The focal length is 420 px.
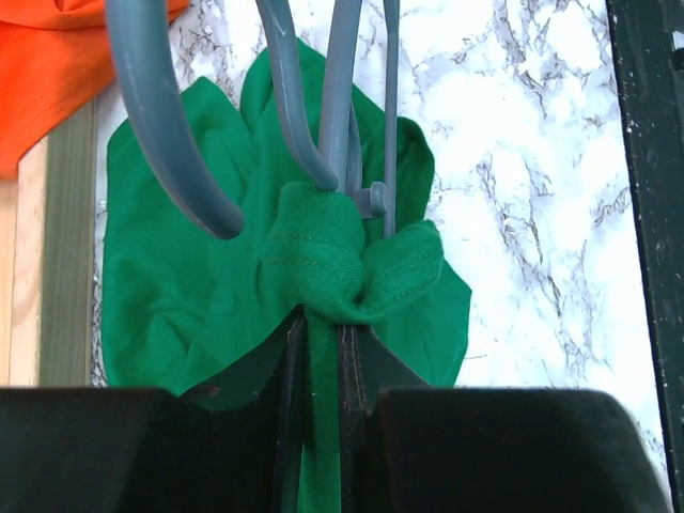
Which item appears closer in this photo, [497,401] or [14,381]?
[497,401]

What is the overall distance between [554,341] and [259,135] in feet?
0.83

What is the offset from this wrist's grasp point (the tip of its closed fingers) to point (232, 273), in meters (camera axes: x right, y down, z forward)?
(-0.068, -0.011, 0.128)

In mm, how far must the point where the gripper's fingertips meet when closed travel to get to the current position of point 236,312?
136

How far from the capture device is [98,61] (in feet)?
0.89

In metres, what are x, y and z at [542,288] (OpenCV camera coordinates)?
(0.143, 0.019, 0.304)

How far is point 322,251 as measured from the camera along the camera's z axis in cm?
11.7

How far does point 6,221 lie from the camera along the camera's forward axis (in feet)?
0.94

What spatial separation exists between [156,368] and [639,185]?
1.225ft

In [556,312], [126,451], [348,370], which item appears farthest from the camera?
[556,312]

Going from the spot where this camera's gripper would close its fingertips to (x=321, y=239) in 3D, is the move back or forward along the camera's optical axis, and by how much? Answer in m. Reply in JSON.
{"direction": "back", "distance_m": 0.031}

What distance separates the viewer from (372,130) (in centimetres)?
29.4

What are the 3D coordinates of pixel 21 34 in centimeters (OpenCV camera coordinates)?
(-19.6, -13.8, 25.2)

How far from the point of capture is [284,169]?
0.27m

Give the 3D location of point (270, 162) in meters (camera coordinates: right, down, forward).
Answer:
(-0.049, -0.065, 0.273)

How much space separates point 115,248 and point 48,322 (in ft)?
0.19

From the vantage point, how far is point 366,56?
31.9 cm

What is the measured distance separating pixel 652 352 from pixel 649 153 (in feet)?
0.50

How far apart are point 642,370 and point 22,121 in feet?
1.45

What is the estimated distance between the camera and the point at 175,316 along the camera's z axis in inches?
10.86

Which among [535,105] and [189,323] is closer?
[189,323]

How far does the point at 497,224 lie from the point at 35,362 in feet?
1.01

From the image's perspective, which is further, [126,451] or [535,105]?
[535,105]

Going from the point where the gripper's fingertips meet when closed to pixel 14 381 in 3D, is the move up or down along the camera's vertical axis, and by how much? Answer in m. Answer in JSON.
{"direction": "down", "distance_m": 0.048}

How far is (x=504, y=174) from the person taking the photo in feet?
1.03

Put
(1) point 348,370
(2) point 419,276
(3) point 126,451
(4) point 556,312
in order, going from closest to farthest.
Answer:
(3) point 126,451 < (1) point 348,370 < (2) point 419,276 < (4) point 556,312

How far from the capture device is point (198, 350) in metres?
0.27
